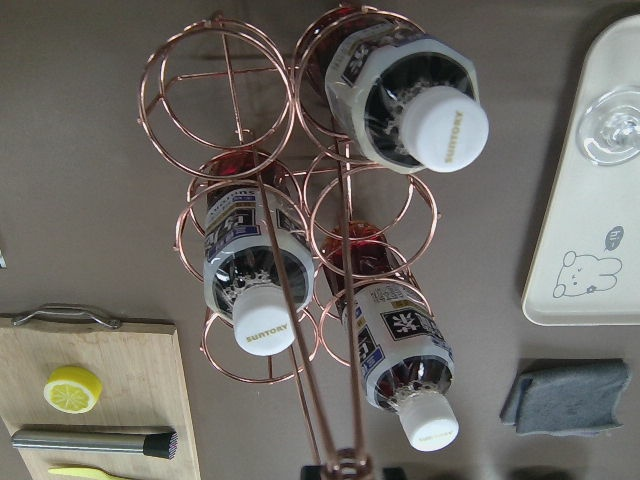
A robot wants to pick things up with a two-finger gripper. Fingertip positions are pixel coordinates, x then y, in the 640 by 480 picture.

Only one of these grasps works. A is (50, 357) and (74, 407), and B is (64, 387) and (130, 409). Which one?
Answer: A

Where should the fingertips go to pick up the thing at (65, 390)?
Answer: [[42, 371], [109, 395]]

